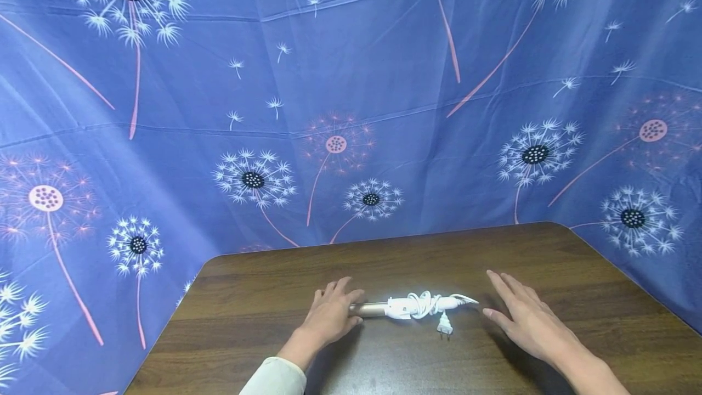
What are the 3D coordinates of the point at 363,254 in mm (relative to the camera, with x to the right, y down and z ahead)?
(51, 171, 694)

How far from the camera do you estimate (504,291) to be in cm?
41.2

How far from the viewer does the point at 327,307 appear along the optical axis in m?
0.441

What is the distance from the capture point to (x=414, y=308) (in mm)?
502

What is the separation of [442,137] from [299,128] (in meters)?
0.286

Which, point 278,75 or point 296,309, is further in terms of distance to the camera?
point 296,309

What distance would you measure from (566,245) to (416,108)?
0.533 metres

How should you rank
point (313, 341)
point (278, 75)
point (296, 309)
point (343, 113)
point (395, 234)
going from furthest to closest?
point (395, 234)
point (296, 309)
point (343, 113)
point (278, 75)
point (313, 341)

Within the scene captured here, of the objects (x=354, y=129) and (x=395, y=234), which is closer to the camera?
(x=354, y=129)

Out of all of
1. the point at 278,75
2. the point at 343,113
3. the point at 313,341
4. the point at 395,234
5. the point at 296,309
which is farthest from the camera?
the point at 395,234

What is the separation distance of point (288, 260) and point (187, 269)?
26.5 cm

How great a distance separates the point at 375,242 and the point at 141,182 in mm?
589

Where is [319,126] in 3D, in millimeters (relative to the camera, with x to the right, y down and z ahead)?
(-47, -150, 484)

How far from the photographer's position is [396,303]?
0.513 m

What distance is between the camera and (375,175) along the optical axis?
57.1 cm

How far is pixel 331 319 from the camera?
0.419m

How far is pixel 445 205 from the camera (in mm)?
649

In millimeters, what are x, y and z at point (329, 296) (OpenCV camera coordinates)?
(-28, 201, 469)

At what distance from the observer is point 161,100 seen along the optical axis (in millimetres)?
457

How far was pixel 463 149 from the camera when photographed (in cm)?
53.7

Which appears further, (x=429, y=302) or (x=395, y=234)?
(x=395, y=234)

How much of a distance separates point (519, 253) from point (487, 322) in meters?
0.227

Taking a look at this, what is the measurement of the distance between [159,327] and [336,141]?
591 millimetres
